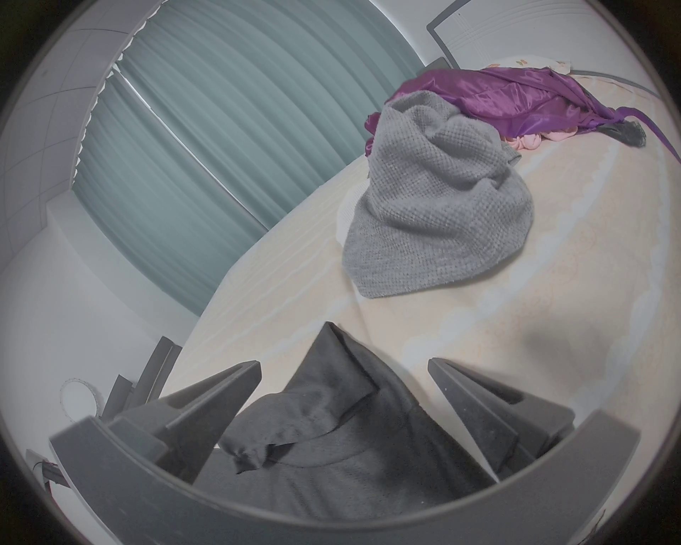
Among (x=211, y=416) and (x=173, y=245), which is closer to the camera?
(x=211, y=416)

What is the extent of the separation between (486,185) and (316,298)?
0.19 meters

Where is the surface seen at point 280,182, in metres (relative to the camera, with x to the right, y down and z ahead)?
(-0.432, -0.646, 1.218)

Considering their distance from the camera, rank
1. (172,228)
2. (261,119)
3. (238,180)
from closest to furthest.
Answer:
1. (261,119)
2. (238,180)
3. (172,228)

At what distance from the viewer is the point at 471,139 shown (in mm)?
90

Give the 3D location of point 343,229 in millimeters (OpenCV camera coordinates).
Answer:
(5, -54, 230)

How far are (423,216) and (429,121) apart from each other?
0.09 metres

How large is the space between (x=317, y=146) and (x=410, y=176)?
126.6 cm

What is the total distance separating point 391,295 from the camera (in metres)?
0.15

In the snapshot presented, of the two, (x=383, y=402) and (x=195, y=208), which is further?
(x=195, y=208)

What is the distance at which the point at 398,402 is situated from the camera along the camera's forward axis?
0.274ft

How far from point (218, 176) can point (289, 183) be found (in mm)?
564

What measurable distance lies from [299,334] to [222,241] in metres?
1.64

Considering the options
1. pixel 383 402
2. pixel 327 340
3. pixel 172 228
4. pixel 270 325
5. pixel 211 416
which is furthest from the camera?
pixel 172 228

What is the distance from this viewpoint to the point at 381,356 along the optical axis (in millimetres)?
116

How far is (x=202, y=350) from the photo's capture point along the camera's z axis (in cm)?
39.2

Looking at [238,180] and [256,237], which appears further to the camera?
[256,237]

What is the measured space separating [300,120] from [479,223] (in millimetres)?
1370

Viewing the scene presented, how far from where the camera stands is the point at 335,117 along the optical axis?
3.272 feet

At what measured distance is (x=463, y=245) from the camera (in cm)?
9.7

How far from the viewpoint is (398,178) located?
0.414 ft

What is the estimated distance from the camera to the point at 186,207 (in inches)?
48.72

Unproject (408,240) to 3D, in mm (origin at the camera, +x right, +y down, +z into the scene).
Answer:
(49, -23, 126)
